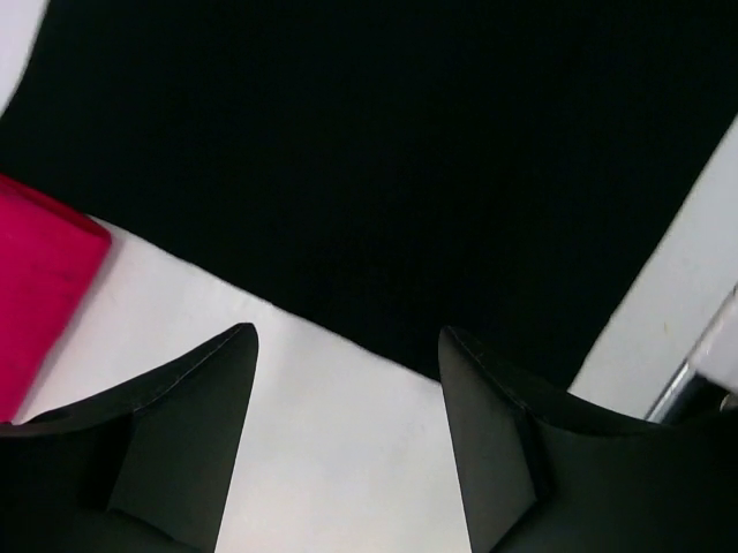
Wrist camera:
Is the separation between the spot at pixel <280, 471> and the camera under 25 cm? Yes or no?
no

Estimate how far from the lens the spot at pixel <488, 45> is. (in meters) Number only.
0.272

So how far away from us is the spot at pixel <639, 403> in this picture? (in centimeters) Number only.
32.2

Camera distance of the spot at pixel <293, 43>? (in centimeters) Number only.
27.3

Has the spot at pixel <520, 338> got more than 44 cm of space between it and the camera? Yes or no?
no

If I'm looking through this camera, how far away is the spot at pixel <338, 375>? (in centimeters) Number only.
31.9

